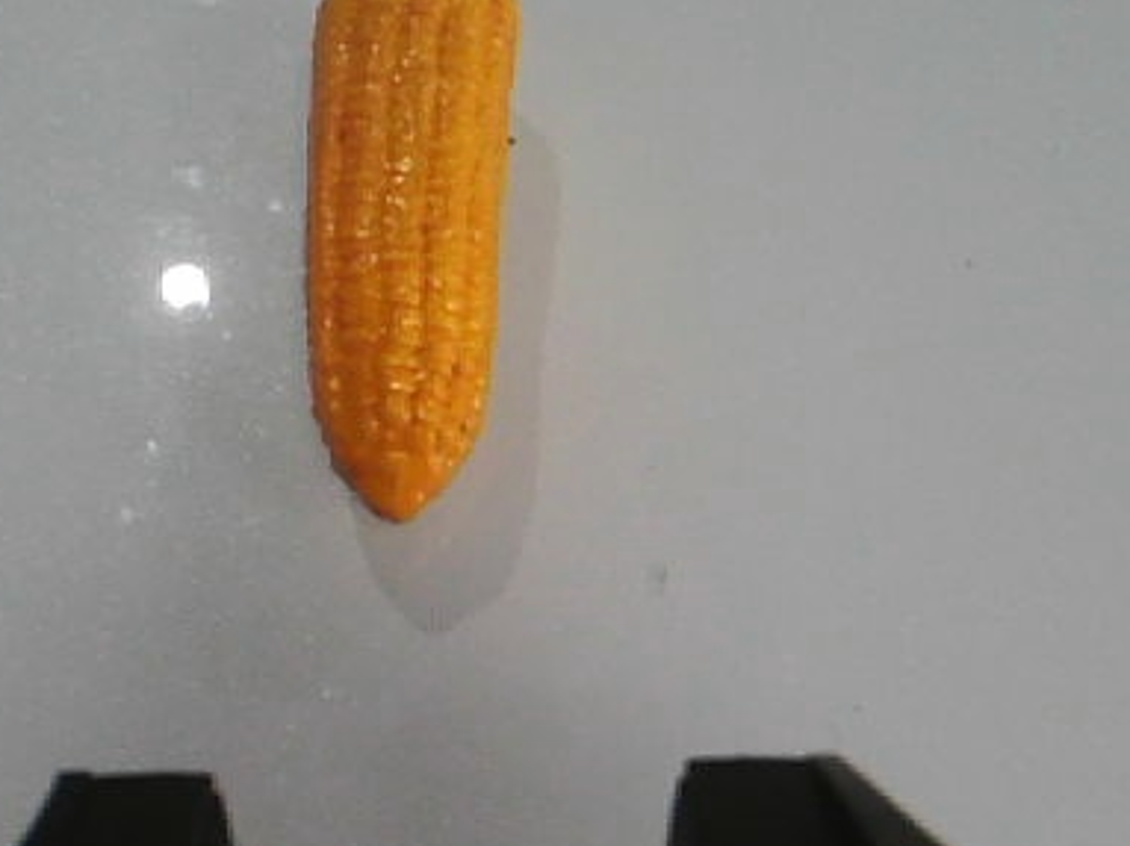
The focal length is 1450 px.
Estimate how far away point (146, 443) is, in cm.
32.6
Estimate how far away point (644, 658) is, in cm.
30.2
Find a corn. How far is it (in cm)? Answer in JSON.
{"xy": [417, 19], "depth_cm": 31.6}
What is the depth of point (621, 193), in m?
0.35
